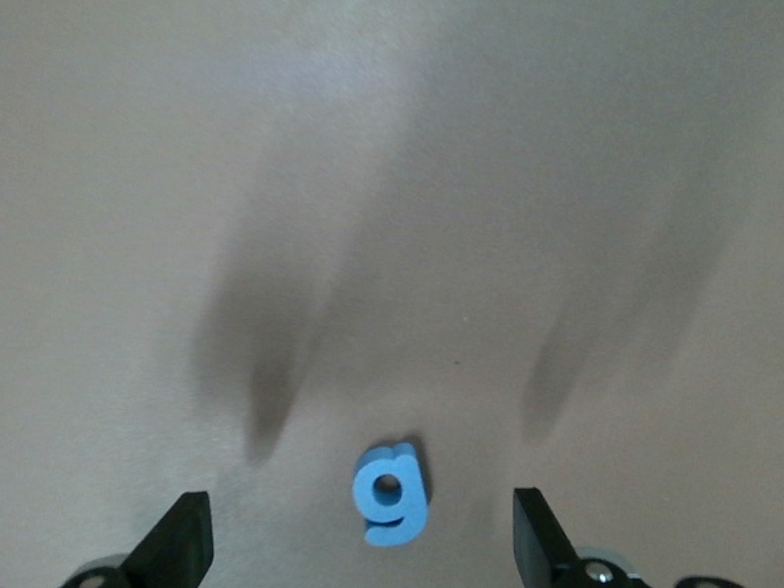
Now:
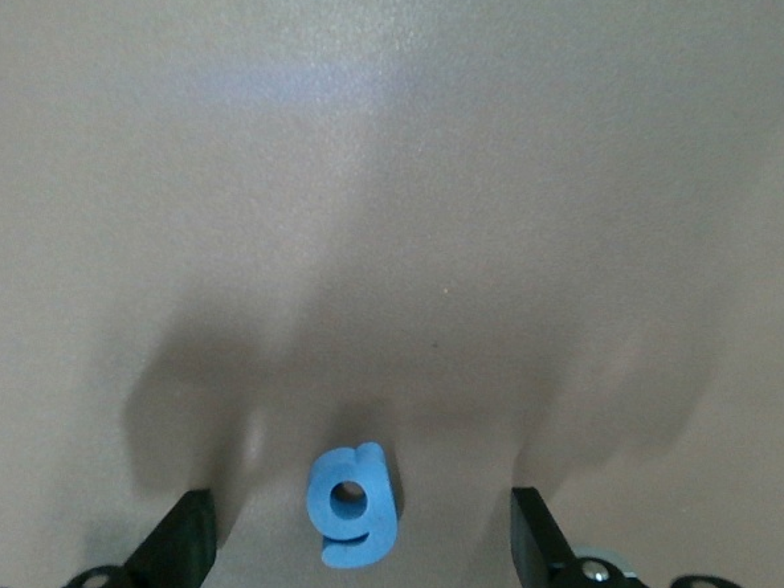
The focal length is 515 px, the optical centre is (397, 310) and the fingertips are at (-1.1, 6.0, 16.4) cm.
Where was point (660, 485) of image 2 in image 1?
[650, 482]
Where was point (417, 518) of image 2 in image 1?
[444, 505]
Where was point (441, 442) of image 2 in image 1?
[463, 443]
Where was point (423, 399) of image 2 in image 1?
[447, 407]
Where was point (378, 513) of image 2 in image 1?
[411, 501]
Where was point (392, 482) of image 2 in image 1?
[423, 475]
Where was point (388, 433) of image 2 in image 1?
[419, 435]
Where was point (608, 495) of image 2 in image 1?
[607, 491]
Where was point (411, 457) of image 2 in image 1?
[438, 455]
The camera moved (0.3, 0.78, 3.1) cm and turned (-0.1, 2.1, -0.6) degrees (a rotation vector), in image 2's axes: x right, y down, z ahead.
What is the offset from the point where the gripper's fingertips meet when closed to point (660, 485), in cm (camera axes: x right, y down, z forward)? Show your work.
Same point in image 1: (650, 482)
Lens distortion: small
Corrected for the turn = (650, 482) rotated by (0.1, -2.1, 0.6) degrees = (625, 481)
Parallax in x = 625 - 660 = -35 px
Pixels from centre = 625 - 397 = 228 px
Depth = (focal length * move right - pixels from centre * move ahead) / parallax = (515 * 0.3 - 228 * 3.1) / (-35) = (154.5 - 706.8) / (-35) = -552.3 / (-35) = 15.8 cm
Right of the camera = (x - centre x) * depth / focal length = (660 - 397) * 15.8 / 515 = 8.1 cm
Down from the camera = (y - centre y) * depth / focal length = (485 - 310) * 15.8 / 515 = 5.4 cm
From the fingertips = (right, down, depth) - fingertips = (8.1, 5.4, 15.8) - (-1.1, 6.0, 16.4) = (9.2, -0.6, -0.6) cm
Between the fingers? no
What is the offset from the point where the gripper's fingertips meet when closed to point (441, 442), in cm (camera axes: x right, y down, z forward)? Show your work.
Same point in image 1: (463, 443)
Lens distortion: small
Corrected for the turn = (463, 443) rotated by (0.1, -2.1, 0.6) degrees = (442, 442)
Parallax in x = 442 - 441 = 1 px, too small to triangulate
Estimated depth ~ 14.8 cm
Right of the camera = (x - centre x) * depth / focal length = (441 - 397) * 14.8 / 515 = 1.3 cm
Down from the camera = (y - centre y) * depth / focal length = (442 - 310) * 14.8 / 515 = 3.8 cm
From the fingertips = (right, down, depth) - fingertips = (1.3, 3.8, 14.8) - (-1.1, 6.0, 16.4) = (2.4, -2.2, -1.6) cm
Between the fingers? no
